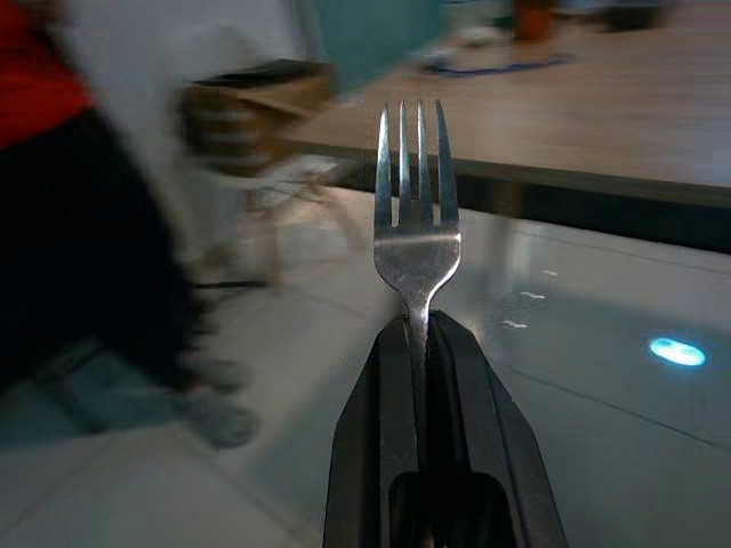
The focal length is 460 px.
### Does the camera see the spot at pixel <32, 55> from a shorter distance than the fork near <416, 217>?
No.

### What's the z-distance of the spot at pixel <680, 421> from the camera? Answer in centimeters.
Estimated at 91.2 centimeters.

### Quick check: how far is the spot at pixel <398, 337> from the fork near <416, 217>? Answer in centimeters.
Straight line: 4.4 centimeters.

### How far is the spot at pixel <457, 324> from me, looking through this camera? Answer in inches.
Roughly 3.7 inches from the viewpoint.

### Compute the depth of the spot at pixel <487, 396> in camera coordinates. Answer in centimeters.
The spot at pixel <487, 396> sits about 7.6 centimeters away.

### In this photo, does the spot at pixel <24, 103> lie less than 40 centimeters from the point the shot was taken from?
No.

